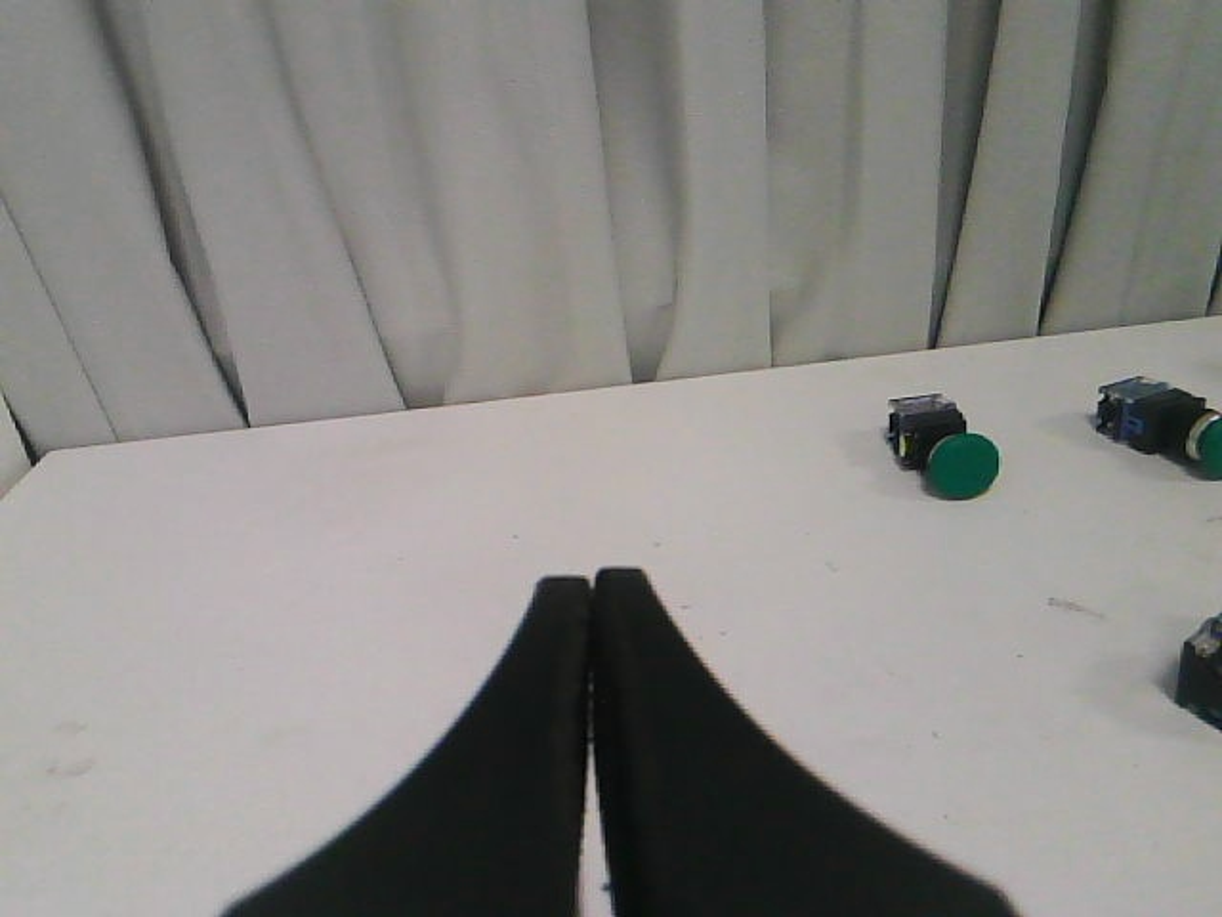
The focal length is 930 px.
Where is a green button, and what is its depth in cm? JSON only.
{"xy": [965, 459], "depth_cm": 50.2}
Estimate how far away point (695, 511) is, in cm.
52.6
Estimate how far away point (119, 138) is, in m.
0.566
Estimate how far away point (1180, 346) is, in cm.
66.2
